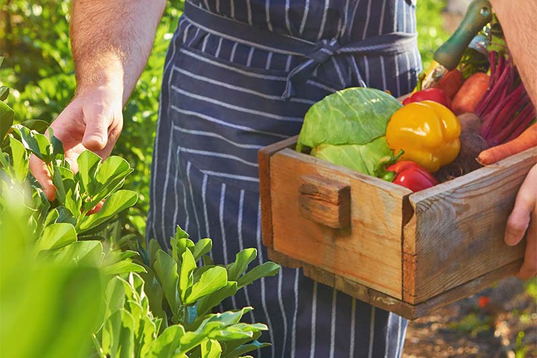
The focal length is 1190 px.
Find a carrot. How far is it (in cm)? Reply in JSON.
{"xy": [470, 93], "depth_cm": 174.4}
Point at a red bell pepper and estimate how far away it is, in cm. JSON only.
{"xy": [429, 96], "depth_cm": 165.8}
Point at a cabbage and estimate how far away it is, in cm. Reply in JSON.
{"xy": [349, 128], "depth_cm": 159.7}
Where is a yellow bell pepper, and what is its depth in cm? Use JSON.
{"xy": [425, 134], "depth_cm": 155.0}
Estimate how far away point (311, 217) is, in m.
1.551
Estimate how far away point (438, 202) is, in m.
1.453
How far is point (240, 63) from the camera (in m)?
1.710
